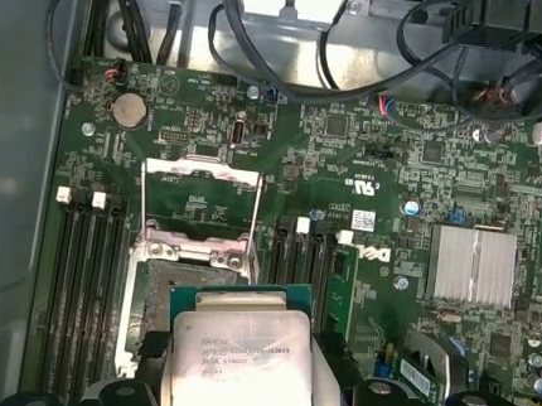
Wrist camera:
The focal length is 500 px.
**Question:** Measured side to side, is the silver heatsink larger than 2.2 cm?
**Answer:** yes

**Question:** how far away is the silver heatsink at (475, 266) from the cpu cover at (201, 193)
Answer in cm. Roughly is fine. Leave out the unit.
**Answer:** 16

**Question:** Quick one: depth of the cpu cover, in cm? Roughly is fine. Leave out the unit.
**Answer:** 30

